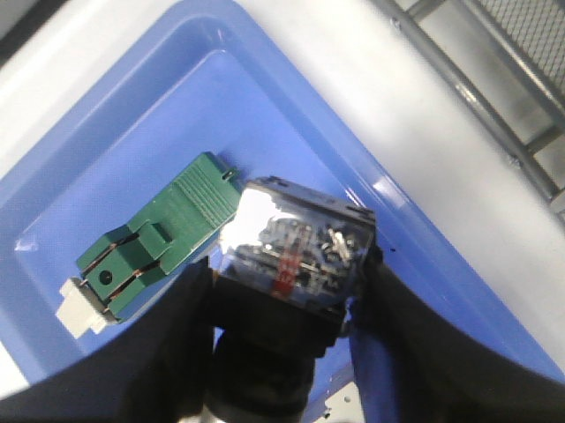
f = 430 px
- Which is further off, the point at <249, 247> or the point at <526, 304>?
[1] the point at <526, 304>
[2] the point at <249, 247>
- 1
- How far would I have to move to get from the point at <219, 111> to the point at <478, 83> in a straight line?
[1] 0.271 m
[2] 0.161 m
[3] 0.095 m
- 2
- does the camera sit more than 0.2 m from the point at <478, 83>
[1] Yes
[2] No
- 1
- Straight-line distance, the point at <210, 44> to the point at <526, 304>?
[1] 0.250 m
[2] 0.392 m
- 1
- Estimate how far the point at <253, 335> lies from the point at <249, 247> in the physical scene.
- 0.021 m
